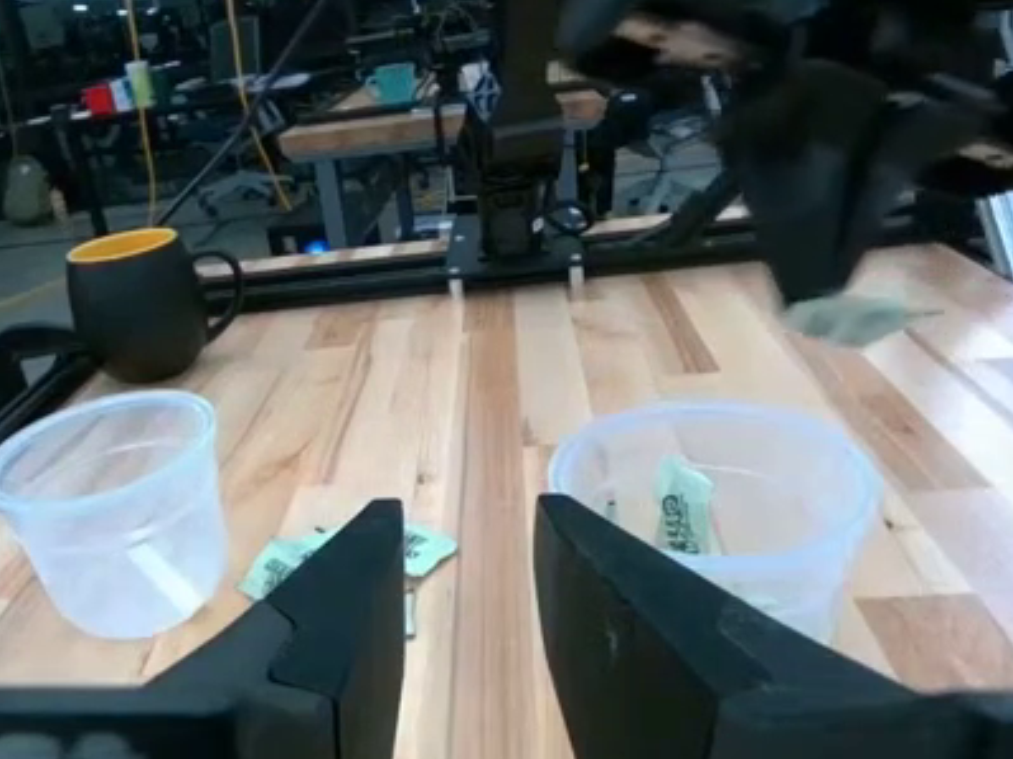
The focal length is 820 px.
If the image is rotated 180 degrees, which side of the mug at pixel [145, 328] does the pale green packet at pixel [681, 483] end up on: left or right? left
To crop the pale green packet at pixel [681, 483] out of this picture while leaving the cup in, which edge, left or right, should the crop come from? right
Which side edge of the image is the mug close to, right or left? left
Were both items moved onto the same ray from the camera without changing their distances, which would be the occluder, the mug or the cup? the cup
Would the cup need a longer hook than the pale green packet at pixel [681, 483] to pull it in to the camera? yes
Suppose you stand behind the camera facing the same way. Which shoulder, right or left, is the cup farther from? right
